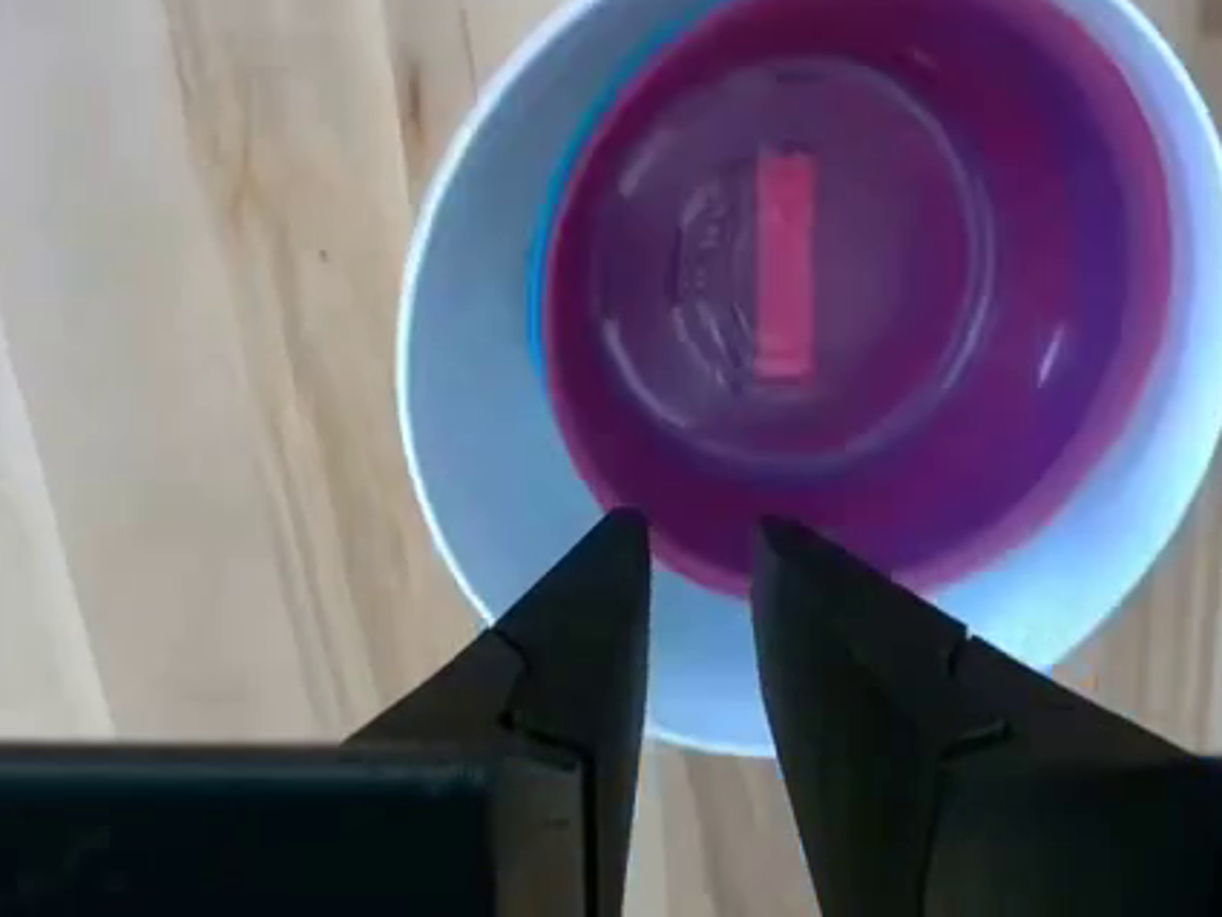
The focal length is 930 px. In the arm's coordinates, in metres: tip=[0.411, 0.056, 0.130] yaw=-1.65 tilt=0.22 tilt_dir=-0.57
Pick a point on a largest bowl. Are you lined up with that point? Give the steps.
Largest bowl: at (504, 495)
Where the gripper would land: (632, 442)
Gap right in the image ≈ -0.026 m
Gap up in the image ≈ -0.005 m
Image right, in the arm's axes = (cos(yaw), sin(yaw)) = (cos(-1.65), sin(-1.65)) = (-0.079, -0.997)
Image up, in the arm's axes = (-sin(yaw), cos(yaw)) = (0.997, -0.079)
Move = gap right × image right + gap up × image up = -0.026 × (-0.079, -0.997) + (-0.005) × (0.997, -0.079) = (-0.003, 0.026) m
Target = tip + move = (0.411, 0.056) + (-0.003, 0.026) = (0.408, 0.082) m
Distance to move = √((-0.003)² + 0.026²) = 0.026 m
Lined up (within 0.02 m)? 0.026 ≥ 0.02, so no
